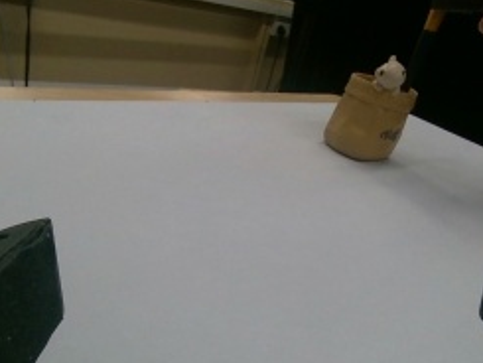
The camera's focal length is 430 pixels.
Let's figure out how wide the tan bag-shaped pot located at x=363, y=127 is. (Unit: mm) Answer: 73 mm
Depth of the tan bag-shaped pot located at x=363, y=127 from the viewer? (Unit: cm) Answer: 44.3 cm
